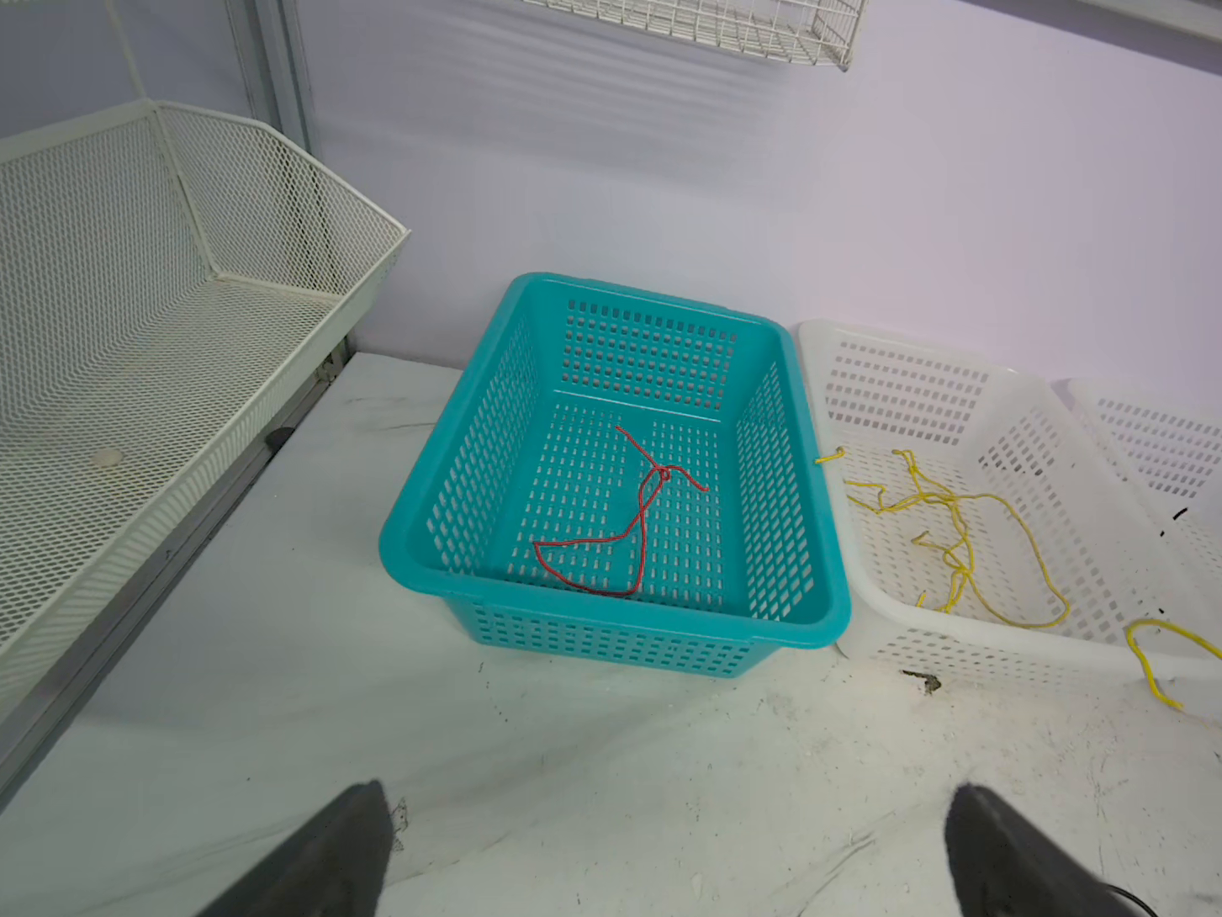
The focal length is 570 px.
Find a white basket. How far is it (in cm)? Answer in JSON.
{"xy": [130, 264], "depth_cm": 31.6}
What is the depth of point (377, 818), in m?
0.09
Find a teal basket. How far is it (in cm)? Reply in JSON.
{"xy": [596, 355], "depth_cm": 56.4}
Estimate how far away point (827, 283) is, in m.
0.56
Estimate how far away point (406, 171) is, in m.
0.50
